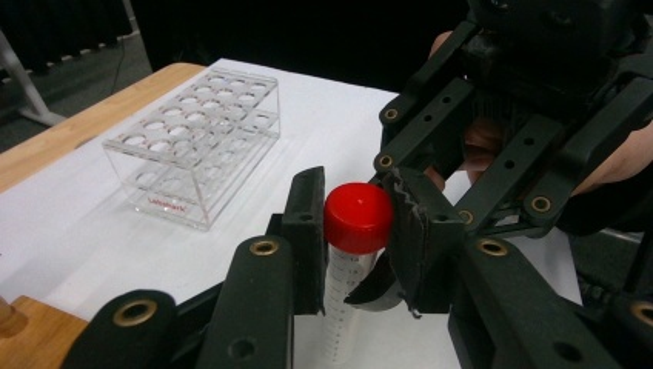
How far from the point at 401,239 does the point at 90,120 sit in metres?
0.499

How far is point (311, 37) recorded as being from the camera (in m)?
1.043

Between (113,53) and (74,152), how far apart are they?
214.9 cm

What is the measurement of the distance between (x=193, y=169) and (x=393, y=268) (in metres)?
0.192

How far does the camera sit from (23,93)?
1.377 metres

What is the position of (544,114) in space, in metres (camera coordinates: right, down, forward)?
(0.077, -0.025, 0.118)

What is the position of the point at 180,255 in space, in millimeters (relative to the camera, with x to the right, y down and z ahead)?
(-118, 57, 269)

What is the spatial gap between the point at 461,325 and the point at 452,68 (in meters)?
0.114

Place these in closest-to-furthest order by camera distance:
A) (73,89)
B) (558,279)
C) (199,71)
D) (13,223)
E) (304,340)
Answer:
(304,340), (558,279), (13,223), (199,71), (73,89)

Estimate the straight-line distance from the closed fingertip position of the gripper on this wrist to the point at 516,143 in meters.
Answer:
0.060

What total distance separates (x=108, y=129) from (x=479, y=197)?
1.408 feet

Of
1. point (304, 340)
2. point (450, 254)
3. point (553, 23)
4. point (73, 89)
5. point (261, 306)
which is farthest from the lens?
point (73, 89)

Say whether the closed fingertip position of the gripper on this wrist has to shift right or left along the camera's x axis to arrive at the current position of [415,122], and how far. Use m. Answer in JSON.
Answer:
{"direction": "right", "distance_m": 0.028}

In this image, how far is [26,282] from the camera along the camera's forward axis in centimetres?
24.6

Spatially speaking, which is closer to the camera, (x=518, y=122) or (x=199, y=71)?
(x=518, y=122)

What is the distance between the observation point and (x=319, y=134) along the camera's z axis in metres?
0.406

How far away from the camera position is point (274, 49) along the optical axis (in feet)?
3.823

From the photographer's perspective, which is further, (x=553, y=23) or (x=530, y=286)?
(x=553, y=23)

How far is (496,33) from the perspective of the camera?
0.133 metres

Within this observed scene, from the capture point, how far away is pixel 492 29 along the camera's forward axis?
0.133m

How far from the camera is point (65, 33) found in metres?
1.869

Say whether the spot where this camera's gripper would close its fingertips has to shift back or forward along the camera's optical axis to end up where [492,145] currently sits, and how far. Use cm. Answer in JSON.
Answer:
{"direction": "forward", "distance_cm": 4.7}

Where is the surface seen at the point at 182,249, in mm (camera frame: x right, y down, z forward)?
(-118, 53, 273)

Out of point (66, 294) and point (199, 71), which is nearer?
point (66, 294)

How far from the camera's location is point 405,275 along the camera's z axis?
0.085 m

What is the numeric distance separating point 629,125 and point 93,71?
7.696 ft

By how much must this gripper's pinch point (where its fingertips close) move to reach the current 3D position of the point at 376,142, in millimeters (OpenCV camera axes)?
(49, -58, 281)
